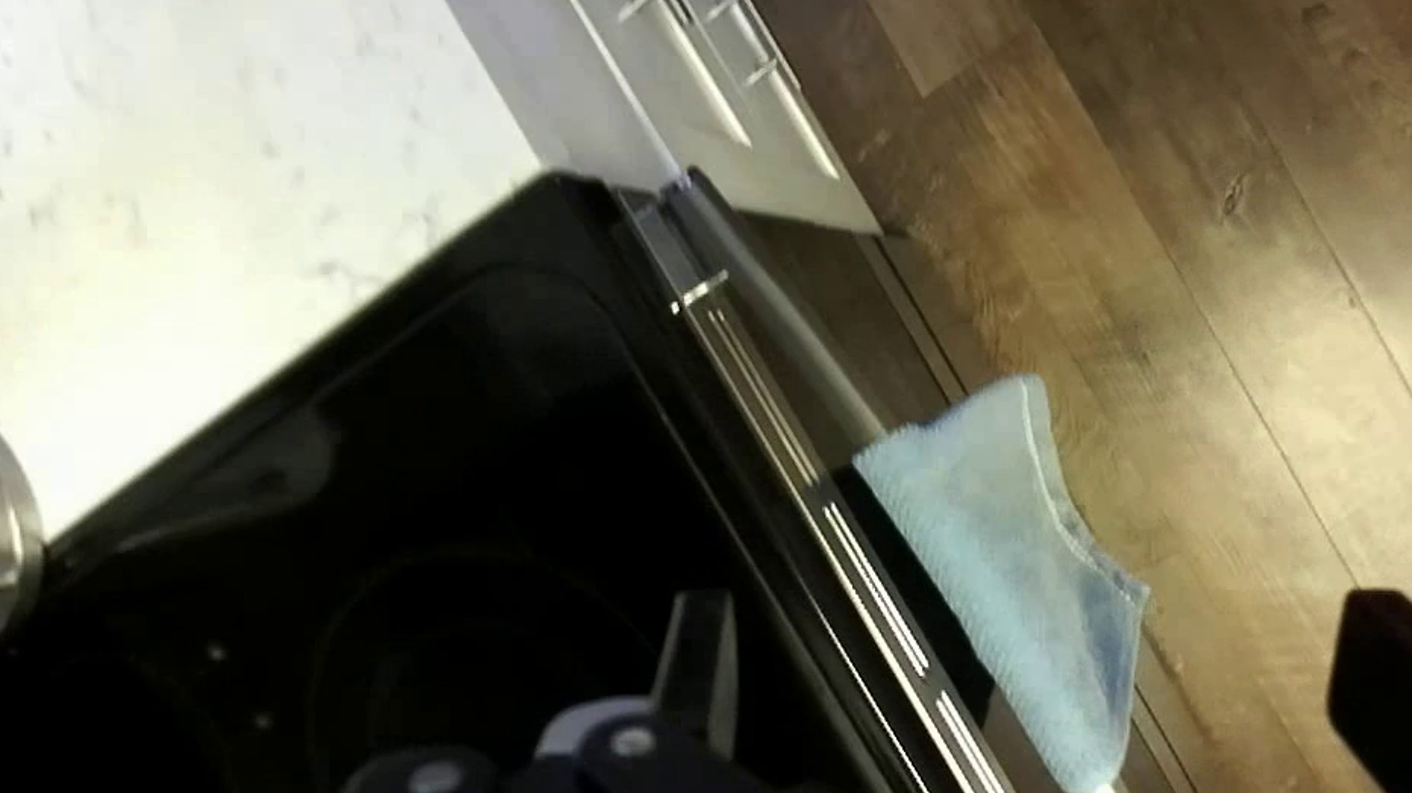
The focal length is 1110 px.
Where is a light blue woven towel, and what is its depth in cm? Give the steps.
Pixel: (965, 470)
Opposite edges: (943, 414), (1121, 762)
Apparent span = sqrt((1121 - 943)^2 + (762 - 414)^2) = 391 px
Physical span: about 21.0 cm
Depth = focal length * physical span / apparent span = 1110 * 21.0 / 391 = 59.6 cm
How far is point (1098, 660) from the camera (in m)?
0.676
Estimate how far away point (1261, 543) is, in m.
1.323
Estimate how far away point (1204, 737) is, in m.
1.394
